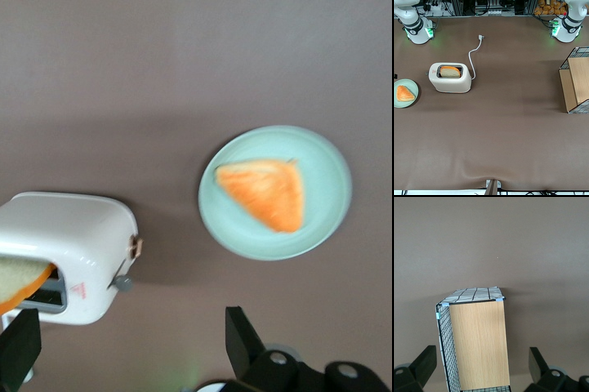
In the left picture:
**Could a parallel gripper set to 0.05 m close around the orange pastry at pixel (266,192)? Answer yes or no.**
No.

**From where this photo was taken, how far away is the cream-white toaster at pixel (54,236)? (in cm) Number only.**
39.7

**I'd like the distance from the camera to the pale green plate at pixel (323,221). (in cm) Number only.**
45.0

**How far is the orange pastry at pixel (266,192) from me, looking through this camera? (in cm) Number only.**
41.9

